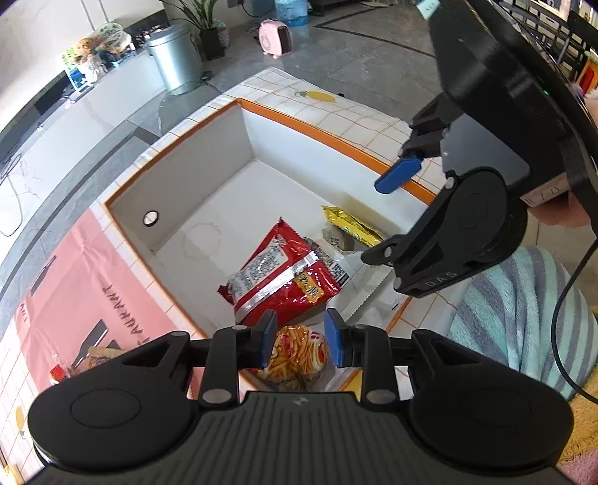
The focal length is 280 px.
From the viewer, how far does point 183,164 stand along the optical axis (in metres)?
0.308

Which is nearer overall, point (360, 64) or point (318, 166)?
point (318, 166)

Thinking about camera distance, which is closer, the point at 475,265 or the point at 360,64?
the point at 475,265

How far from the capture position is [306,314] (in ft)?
0.804

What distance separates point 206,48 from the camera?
4.698ft

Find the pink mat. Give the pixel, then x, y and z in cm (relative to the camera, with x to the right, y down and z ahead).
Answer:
(74, 299), at (-33.5, 7.4, 31.1)

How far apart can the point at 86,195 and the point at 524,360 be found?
1.504 m

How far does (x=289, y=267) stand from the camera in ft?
0.803

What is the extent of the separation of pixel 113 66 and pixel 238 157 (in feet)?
5.010

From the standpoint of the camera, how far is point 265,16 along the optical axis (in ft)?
5.746

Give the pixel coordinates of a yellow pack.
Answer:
[351,225]

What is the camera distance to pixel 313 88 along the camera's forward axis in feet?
1.652

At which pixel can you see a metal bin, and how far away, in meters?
(175, 60), 1.123 meters

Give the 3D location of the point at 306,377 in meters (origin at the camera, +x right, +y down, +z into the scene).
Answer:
(0.006, 0.106, 0.213)

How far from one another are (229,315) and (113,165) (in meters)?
1.236

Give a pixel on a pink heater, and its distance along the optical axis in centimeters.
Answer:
[274, 33], 126.6 centimeters

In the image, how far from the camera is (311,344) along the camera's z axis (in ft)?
0.730

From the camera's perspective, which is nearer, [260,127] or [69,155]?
[260,127]

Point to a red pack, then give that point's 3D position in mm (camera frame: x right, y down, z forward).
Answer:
[280, 277], at (-16, 24, 245)

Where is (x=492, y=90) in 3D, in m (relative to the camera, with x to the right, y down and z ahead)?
(0.059, -0.048, 0.059)

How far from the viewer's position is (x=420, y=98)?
1.117 meters

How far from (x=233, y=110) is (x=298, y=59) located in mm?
1424
